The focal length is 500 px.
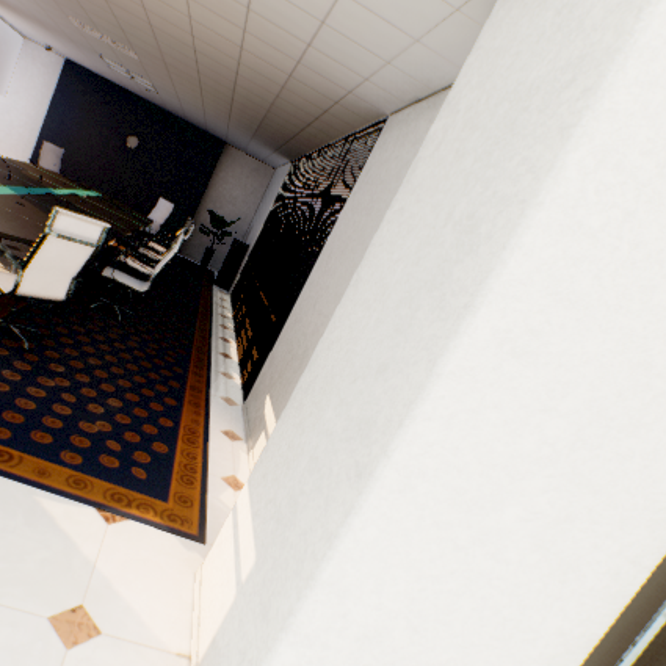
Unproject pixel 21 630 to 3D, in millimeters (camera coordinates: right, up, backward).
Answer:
(-1154, -1104, -1695)

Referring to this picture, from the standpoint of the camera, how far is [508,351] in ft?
4.41

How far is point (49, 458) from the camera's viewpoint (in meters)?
2.65

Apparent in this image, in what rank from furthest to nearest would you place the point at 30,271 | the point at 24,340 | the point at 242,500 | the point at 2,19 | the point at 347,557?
the point at 2,19 > the point at 24,340 > the point at 30,271 > the point at 242,500 > the point at 347,557

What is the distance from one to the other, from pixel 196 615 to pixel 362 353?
1.44 metres

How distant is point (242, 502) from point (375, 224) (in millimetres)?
2150

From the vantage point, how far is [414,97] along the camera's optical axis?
387cm

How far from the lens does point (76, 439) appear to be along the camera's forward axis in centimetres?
295

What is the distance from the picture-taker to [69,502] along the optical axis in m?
2.43

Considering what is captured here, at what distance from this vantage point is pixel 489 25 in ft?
6.66

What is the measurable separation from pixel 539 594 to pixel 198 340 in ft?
17.3

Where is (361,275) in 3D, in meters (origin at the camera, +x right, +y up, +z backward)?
(0.11, 0.24, -2.14)

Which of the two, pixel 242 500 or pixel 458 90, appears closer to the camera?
pixel 458 90

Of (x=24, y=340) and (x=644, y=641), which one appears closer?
(x=644, y=641)

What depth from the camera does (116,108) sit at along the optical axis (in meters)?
11.5

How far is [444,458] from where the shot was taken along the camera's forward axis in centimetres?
139

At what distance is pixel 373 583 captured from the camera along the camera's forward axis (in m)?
1.45

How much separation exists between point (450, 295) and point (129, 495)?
2.23m

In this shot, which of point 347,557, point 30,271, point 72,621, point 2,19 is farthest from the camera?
point 2,19

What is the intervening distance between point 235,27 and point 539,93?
351cm

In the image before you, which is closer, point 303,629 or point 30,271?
point 303,629

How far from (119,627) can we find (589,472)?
6.03 ft

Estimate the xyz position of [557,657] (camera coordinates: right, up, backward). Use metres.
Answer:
(0.71, -1.05, -1.68)
